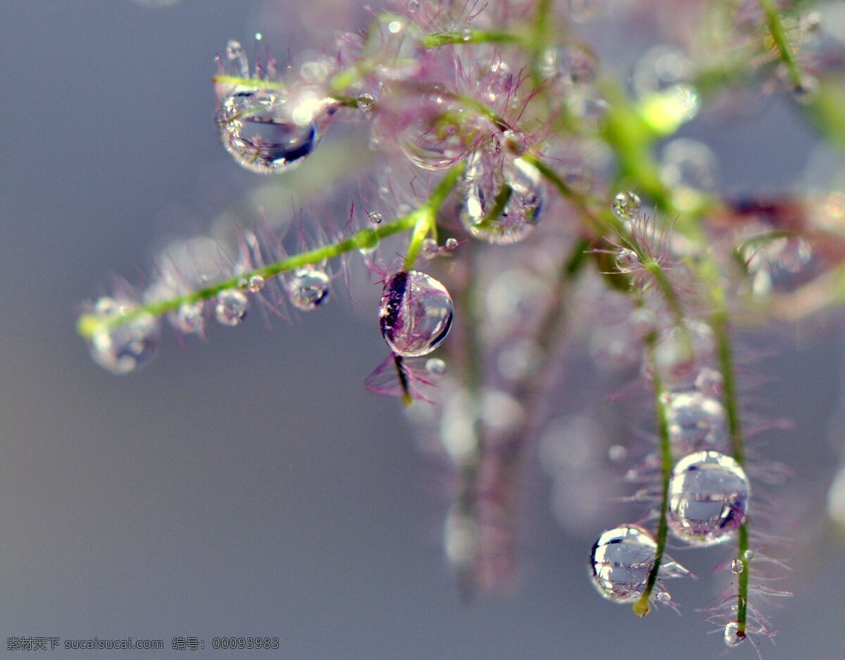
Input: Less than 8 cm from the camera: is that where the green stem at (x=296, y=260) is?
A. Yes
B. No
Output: A
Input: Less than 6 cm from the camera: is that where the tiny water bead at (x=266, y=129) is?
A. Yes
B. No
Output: A
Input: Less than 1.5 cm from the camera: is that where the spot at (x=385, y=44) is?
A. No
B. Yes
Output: A
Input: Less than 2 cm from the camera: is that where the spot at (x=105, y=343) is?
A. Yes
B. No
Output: B
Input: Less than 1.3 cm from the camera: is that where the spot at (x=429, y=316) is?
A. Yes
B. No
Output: B
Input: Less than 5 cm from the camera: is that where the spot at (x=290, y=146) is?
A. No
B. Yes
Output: B
